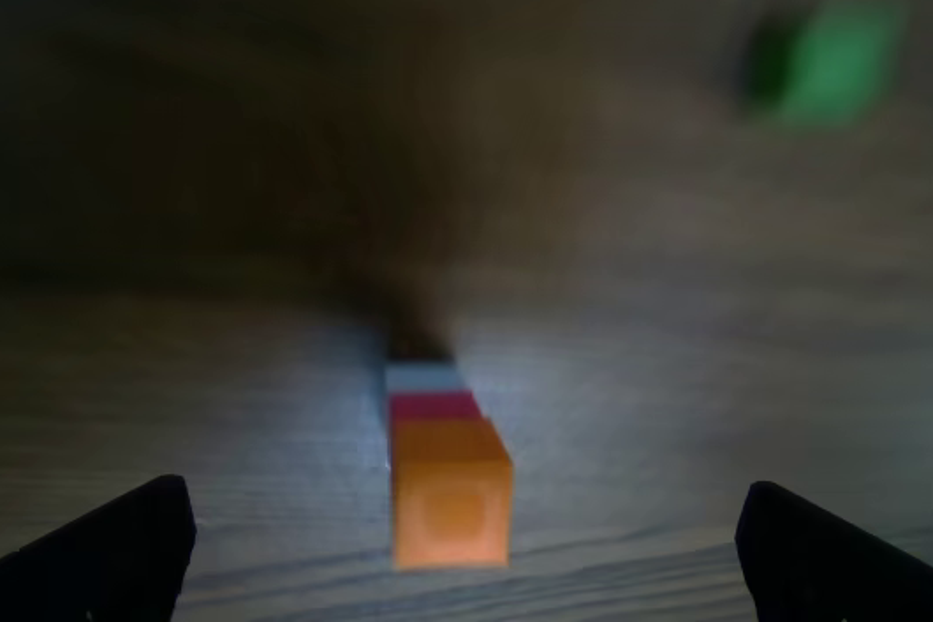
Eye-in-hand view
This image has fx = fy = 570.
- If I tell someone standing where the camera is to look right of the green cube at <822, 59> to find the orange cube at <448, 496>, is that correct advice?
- no
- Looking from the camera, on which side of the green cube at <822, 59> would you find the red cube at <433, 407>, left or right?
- left
